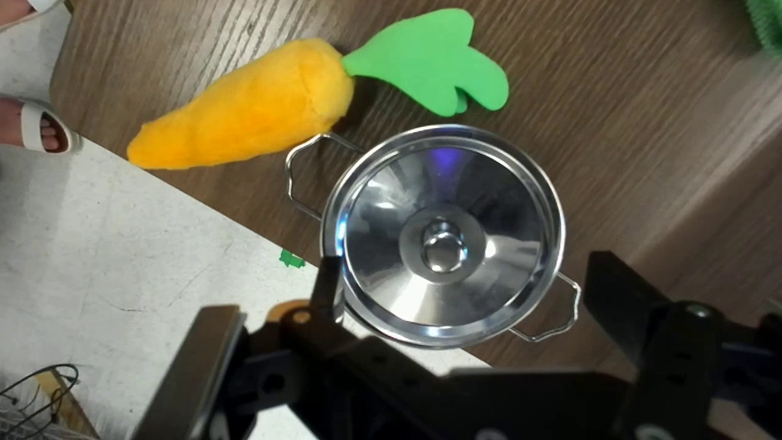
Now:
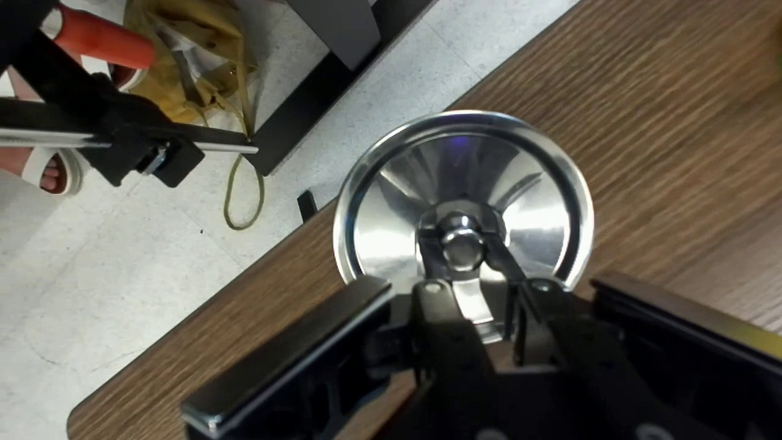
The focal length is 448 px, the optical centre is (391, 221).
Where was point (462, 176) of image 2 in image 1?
moved
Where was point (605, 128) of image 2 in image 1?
out of view
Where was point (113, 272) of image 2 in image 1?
[147, 209]
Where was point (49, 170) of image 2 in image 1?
[45, 130]
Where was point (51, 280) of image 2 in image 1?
[98, 237]
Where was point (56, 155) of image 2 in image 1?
[45, 114]
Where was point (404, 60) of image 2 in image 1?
out of view
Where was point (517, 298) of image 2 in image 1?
on the gripper
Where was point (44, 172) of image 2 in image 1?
[41, 133]
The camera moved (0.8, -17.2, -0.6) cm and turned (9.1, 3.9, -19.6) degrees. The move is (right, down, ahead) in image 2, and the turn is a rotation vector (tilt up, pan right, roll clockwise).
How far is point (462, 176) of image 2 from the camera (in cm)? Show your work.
Match in image 1: it moved, so can't triangulate
Estimated depth ≈ 17.6 cm
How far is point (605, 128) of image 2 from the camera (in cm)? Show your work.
Match in image 1: out of view, so can't triangulate
Estimated depth ≈ 18.0 cm
